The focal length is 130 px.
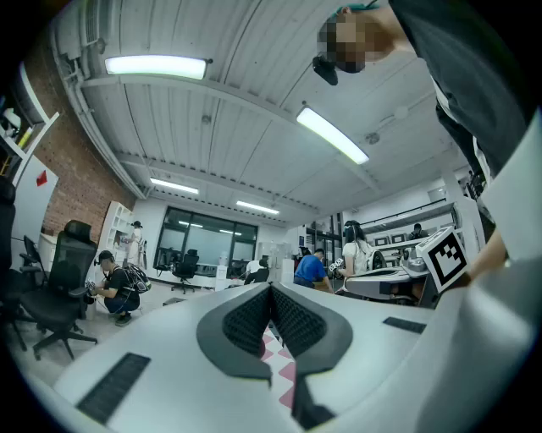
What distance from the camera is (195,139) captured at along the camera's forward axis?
1.810m

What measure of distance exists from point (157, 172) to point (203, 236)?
101.74 inches

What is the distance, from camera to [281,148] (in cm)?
199.5

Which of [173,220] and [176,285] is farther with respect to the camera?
[173,220]

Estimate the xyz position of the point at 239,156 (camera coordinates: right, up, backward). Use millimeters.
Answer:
(-591, 1178, -2219)

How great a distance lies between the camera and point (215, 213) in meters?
4.517

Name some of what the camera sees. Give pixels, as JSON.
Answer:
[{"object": "checked mat", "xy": [284, 371]}]

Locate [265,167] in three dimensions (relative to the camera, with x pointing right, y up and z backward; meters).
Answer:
(-0.109, 1.041, -2.502)

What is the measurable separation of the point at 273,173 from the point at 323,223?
4.707 meters

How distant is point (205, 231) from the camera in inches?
171.62

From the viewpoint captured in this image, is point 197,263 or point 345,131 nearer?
point 345,131

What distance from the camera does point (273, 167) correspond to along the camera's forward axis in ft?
8.064

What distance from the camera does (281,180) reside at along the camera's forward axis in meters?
2.859

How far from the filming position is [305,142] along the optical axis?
1.831m

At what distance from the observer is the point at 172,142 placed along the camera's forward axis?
181.0 cm

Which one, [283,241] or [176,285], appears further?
[283,241]

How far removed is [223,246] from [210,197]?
1.837 meters

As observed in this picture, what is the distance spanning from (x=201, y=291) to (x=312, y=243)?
506.5 cm
